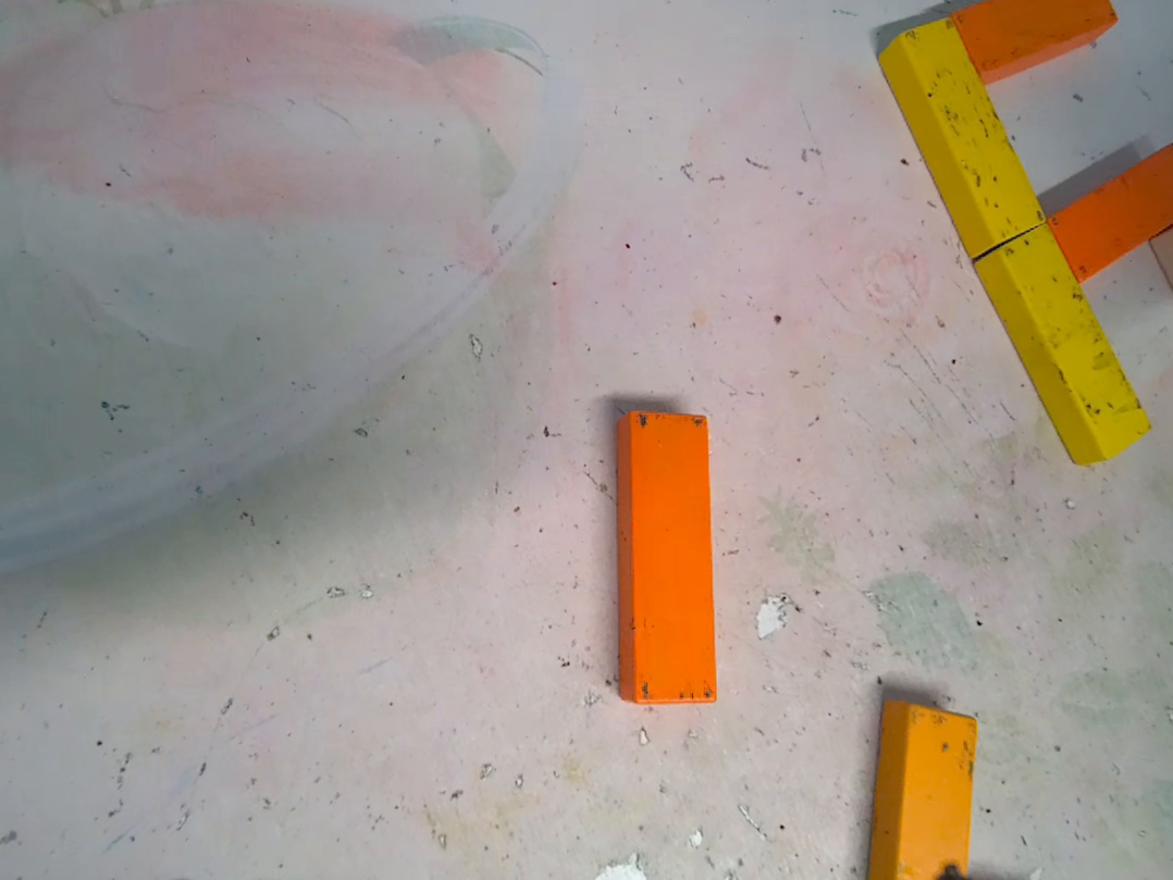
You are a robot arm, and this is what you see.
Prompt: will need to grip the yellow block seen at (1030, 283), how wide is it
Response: It measures about 3.2 cm.

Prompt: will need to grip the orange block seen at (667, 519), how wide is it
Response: It measures about 3.1 cm.

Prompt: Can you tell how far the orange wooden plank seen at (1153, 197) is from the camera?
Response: I'd estimate 31.2 cm.

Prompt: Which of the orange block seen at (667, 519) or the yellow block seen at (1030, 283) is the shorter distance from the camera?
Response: That's the orange block.

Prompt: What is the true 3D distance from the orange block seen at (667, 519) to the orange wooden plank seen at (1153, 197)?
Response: Estimated: 26.1 cm.

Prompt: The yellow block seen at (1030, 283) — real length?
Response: Roughly 8.8 cm.

